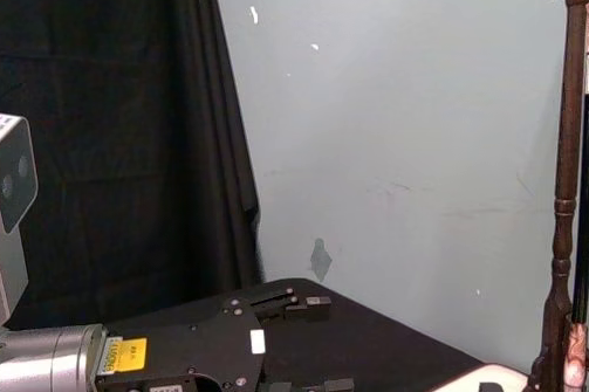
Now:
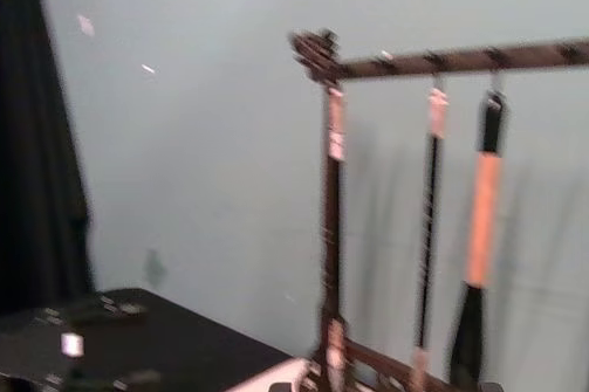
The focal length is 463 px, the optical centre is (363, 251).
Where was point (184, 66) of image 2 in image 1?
[352, 35]
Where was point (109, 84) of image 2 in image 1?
[275, 71]
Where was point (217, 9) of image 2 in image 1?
out of view
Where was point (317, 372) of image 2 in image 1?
[537, 387]
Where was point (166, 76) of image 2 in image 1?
[333, 50]
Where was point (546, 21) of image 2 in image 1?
out of view
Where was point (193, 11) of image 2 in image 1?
out of view
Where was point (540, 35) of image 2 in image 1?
out of view
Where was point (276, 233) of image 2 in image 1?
[463, 215]
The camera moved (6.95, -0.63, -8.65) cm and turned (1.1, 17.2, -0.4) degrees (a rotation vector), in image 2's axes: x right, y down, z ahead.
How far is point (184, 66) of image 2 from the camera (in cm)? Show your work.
In image 1: (352, 35)
Lens distortion: small
Corrected for the turn = (352, 35) rotated by (-1.1, -17.2, 0.4) degrees = (210, 34)
Parallax in y = 34 - 66 = -32 px
Pixels from centre = 34 - 251 = -217 px
Depth = (focal length * move down - pixels from centre * move ahead) / parallax = (463 * (-0.63) - (-217) * (-8.65)) / (-32) = (-291.69 - 1877.05) / (-32) = -2168.74 / (-32) = 67.8 cm
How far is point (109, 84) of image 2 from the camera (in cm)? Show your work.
In image 1: (275, 71)
Lens distortion: small
Corrected for the turn = (275, 71) rotated by (-1.1, -17.2, 0.4) degrees = (120, 61)
Parallax in y = 61 - 84 = -23 px
Pixels from centre = 61 - 251 = -190 px
Depth = (focal length * move down - pixels from centre * move ahead) / parallax = (463 * (-0.63) - (-190) * (-8.65)) / (-23) = (-291.69 - 1643.5) / (-23) = -1935.19 / (-23) = 84.1 cm
